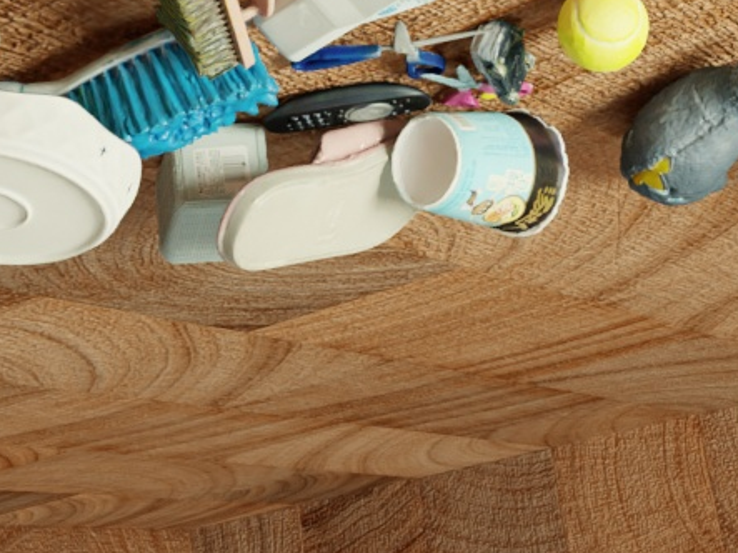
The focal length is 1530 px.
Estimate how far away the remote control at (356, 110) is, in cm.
123.1
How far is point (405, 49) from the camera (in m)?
1.129
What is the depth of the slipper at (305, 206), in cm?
125.9
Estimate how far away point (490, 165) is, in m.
1.208
